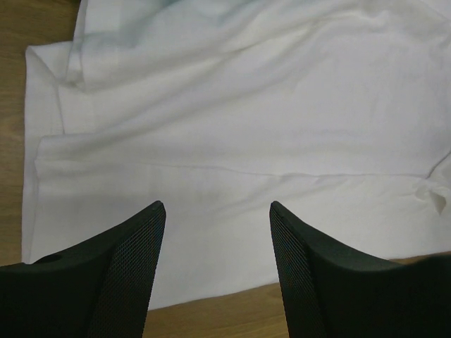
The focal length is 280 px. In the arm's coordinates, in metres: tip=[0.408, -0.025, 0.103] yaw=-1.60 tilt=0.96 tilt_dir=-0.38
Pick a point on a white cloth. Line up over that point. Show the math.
White cloth: at (215, 108)
Going straight down, the gripper lands at: (174, 195)
Offset right in the image ~ 0.035 m
Offset up in the image ~ 0.073 m
Image right, in the arm's axes = (cos(yaw), sin(yaw)) = (cos(-1.60), sin(-1.60)) = (-0.029, -1.000)
Image up, in the arm's axes = (-sin(yaw), cos(yaw)) = (1.000, -0.029)
Move = offset right * image right + offset up * image up = 0.035 * (-0.029, -1.000) + 0.073 * (1.000, -0.029) = (0.072, -0.037) m
Target = tip + move = (0.408, -0.025) + (0.072, -0.037) = (0.480, -0.062) m
Distance to move = sqrt(0.072**2 + (-0.037)**2) = 0.081 m
Lined up already (within 0.02 m)? 0.081 >= 0.02, so no
